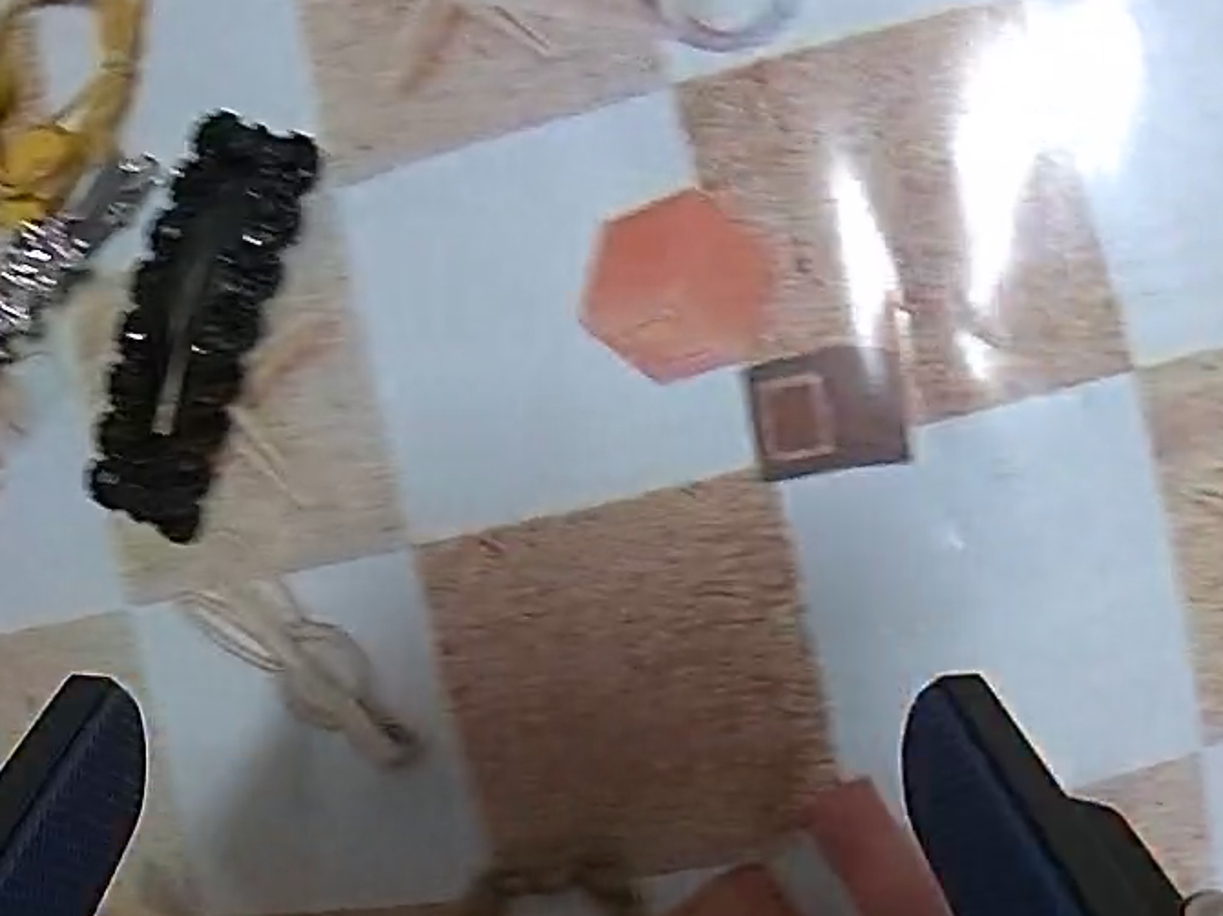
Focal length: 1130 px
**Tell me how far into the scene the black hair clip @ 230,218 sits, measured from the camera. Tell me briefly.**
Its depth is about 20.2 cm.

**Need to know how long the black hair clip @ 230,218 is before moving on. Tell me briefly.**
Somewhere around 7.9 cm.

